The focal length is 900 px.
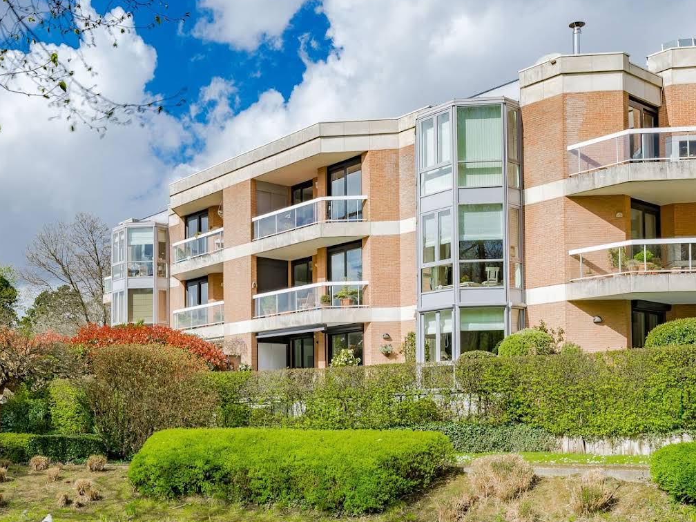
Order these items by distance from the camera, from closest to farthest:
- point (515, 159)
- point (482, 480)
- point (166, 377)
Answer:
1. point (482, 480)
2. point (166, 377)
3. point (515, 159)

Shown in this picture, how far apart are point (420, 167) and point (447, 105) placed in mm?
2115

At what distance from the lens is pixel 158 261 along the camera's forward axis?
44.1 meters

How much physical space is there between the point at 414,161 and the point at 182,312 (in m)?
14.1

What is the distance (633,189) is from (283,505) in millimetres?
13307

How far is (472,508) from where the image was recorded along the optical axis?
15.0 metres

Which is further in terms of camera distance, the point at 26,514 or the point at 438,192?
the point at 438,192

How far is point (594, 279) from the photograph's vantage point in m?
23.5

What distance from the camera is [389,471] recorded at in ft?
52.0

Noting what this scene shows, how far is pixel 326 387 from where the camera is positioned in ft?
70.6

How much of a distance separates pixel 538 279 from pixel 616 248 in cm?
271

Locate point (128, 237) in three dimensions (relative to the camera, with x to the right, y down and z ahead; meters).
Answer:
(-10.58, -1.15, 44.37)

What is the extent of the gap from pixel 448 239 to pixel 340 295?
16.7ft

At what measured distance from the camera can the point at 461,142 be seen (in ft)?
85.8

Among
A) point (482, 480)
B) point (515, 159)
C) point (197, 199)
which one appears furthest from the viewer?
point (197, 199)

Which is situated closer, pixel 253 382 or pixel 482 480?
pixel 482 480

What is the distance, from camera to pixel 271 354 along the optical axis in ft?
112

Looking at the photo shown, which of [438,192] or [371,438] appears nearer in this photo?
[371,438]

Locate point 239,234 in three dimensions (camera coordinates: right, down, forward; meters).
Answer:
(-4.11, -1.01, 34.75)

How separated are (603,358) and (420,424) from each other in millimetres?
4640

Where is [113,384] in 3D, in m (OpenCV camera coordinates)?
(-5.60, 2.95, 21.95)

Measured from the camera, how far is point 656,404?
55.5 feet

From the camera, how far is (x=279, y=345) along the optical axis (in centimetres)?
3421
